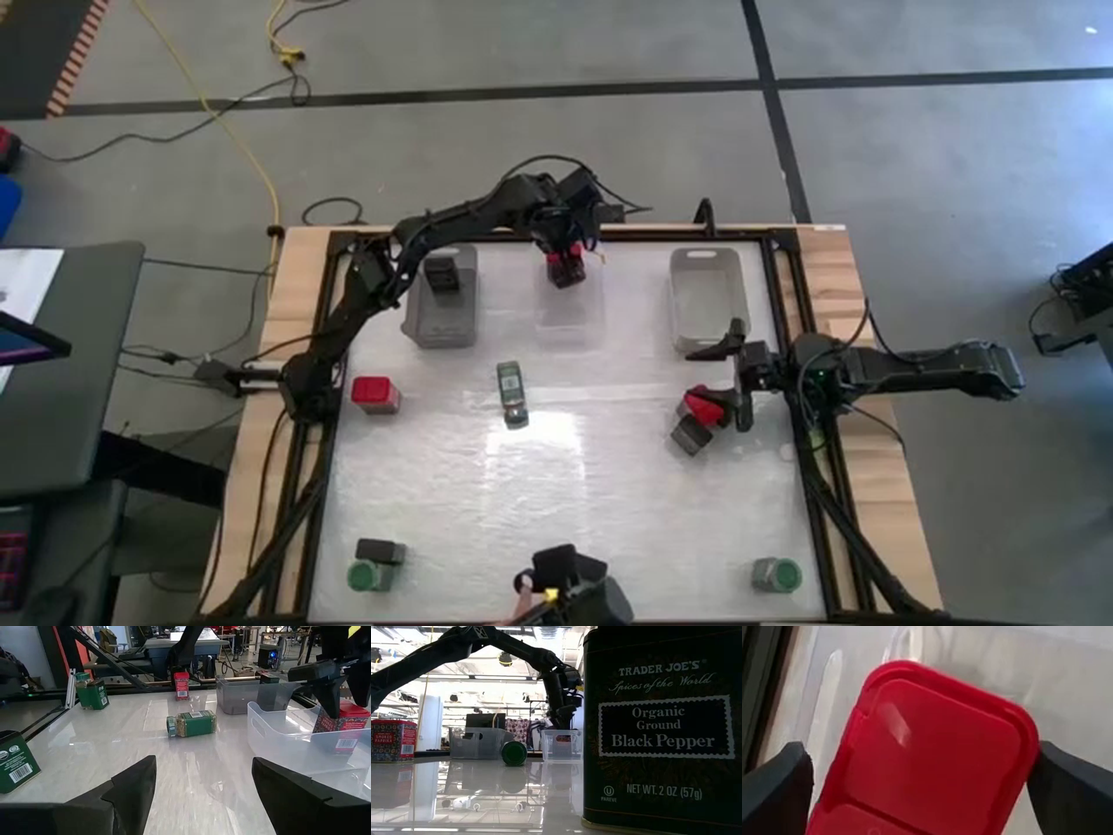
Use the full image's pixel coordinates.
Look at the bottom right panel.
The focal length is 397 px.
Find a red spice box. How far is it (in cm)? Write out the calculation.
Pixel: (914, 791)
Opposite edges: (835, 760), (1001, 831)
Apparent size = sqrt((1001 - 835)^2 + (831 - 760)^2) = 181 px
Physical size ≈ 4.2 cm
Distance from the camera = focal length * physical size / apparent size = 397 * 4.2 / 181 = 9.2 cm
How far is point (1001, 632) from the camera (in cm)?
16.6
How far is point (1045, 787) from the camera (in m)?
0.094
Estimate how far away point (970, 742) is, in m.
0.091
